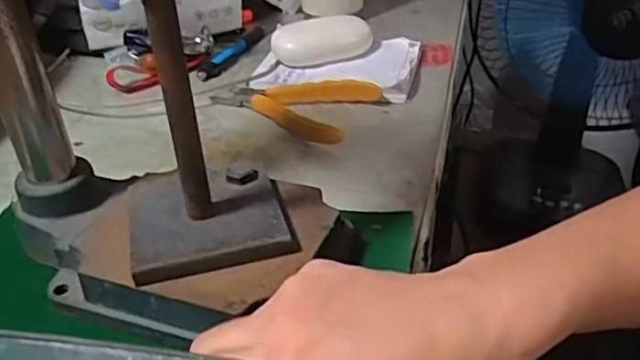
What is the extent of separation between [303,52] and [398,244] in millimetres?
260

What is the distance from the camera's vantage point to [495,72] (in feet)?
2.475

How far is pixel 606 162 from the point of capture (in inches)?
38.88

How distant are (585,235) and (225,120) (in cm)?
31.0

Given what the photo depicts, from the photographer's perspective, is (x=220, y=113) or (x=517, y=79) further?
(x=517, y=79)

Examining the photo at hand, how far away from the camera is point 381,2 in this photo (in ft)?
2.397

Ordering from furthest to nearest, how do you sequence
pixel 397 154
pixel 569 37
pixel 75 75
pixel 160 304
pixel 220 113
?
1. pixel 569 37
2. pixel 75 75
3. pixel 220 113
4. pixel 397 154
5. pixel 160 304

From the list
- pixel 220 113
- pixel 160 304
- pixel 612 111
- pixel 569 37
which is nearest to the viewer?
pixel 160 304

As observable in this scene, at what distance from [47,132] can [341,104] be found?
0.244 metres

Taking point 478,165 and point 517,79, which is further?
point 478,165

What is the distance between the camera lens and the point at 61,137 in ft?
1.178

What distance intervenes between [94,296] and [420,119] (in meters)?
0.288

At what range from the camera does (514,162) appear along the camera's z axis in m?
0.981

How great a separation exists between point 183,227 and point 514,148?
2.640 ft

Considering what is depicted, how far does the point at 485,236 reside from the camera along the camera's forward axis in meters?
0.855

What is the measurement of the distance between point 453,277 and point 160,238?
0.151 meters

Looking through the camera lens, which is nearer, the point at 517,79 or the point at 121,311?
the point at 121,311

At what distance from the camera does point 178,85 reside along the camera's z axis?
292 millimetres

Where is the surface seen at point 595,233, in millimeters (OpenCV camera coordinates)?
(125, 24, 281)

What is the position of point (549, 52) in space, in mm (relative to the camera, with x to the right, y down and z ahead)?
(266, -148, 717)

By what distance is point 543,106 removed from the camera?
2.628 ft

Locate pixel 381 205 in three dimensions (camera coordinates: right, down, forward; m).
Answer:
(0.040, 0.016, 0.405)

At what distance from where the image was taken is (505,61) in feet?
2.411
